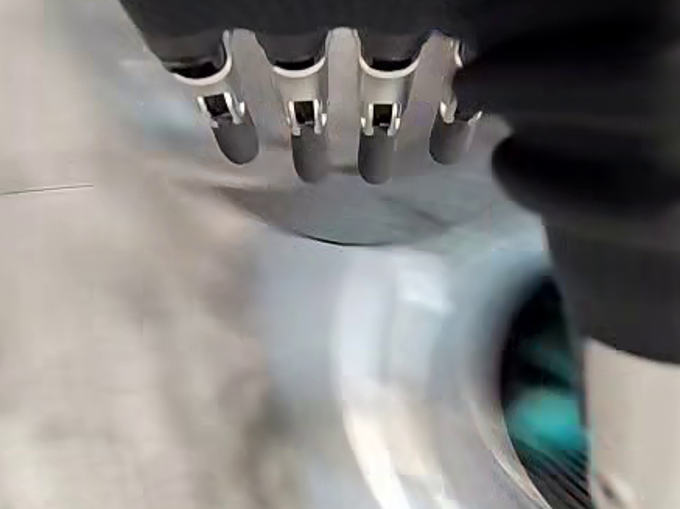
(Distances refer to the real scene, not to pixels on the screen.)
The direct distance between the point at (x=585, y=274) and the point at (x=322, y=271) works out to 42.1 centimeters.
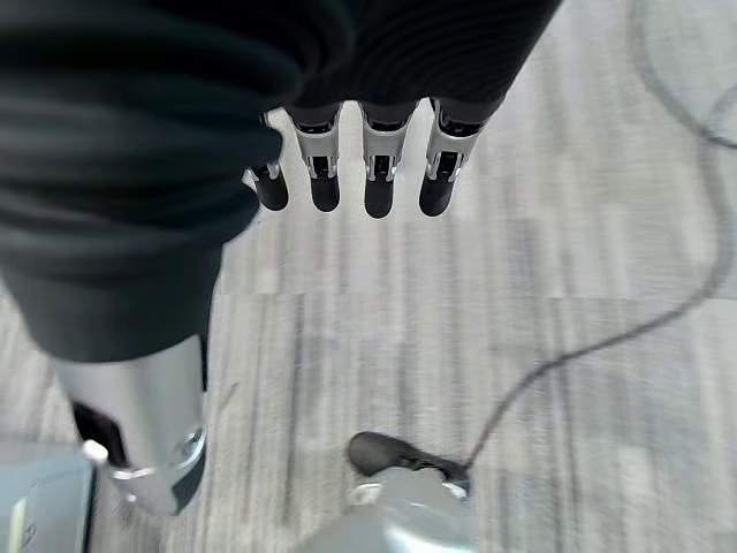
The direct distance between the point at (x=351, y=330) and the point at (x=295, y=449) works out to 21.5 centimeters.
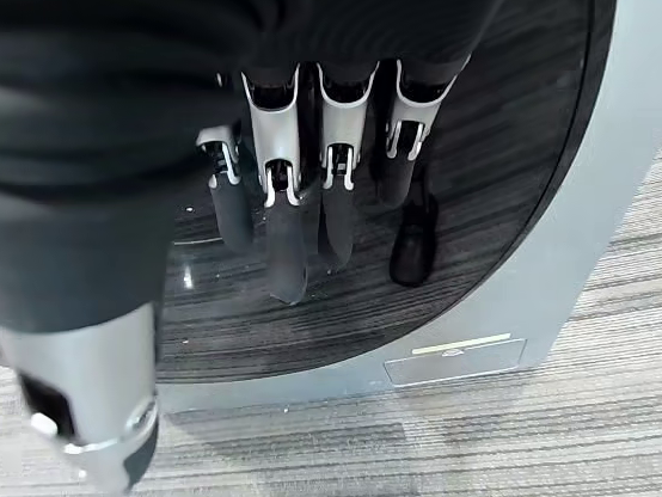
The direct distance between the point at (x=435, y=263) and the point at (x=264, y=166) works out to 14.3 centimeters.
